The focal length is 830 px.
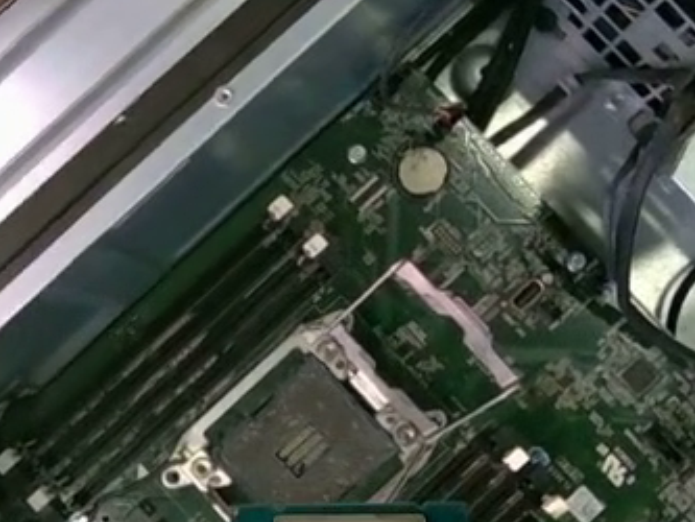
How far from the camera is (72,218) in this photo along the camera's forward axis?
19.2 centimetres

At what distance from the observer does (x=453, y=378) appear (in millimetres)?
341

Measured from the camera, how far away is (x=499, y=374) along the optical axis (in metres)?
0.29

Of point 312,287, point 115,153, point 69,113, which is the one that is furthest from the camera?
point 69,113

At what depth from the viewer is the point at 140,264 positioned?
0.970 ft

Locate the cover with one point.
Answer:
(458, 324)

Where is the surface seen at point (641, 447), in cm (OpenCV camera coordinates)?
(12.0, 7.7, 34.3)

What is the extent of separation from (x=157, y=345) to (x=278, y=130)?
4.11 inches

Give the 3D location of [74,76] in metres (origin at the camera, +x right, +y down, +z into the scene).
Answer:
(-0.123, -0.083, 0.367)

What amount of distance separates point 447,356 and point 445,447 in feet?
0.12

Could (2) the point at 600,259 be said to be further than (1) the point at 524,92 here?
No

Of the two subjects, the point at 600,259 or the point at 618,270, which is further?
the point at 600,259

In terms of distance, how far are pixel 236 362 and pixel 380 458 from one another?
0.07 metres

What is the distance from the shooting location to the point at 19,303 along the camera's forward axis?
0.19 m

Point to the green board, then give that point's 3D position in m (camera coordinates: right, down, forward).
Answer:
(683,489), at (0.137, 0.094, 0.342)

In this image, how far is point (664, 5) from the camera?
0.30m

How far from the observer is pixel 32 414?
330 millimetres

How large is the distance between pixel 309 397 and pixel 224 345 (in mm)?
41

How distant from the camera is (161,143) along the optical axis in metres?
0.19
